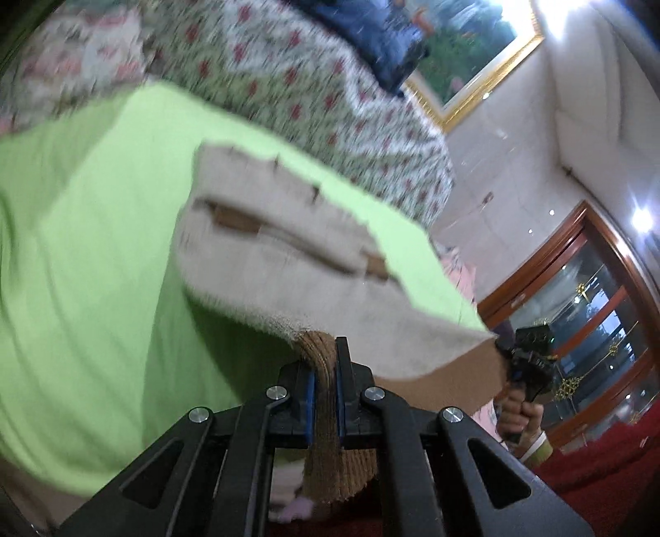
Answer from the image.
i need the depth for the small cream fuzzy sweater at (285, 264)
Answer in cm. 36.7 cm
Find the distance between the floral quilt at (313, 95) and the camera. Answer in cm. 56.9 cm
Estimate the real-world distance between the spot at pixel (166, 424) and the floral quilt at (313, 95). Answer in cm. 75.1 cm
